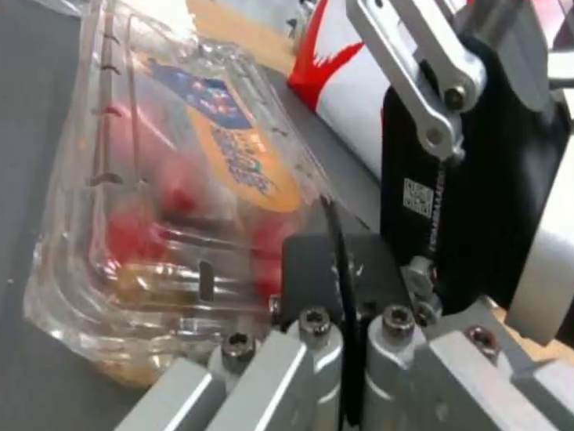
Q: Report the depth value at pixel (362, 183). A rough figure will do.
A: 30 cm.
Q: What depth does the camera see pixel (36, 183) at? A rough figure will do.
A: 14 cm.
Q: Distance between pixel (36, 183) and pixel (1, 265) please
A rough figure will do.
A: 4 cm.
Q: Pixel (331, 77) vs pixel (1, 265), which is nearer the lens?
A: Pixel (1, 265).
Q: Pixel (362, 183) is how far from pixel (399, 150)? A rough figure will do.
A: 19 cm.
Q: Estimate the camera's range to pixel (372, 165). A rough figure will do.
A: 32 cm.
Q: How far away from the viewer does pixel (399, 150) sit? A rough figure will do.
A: 12 cm.
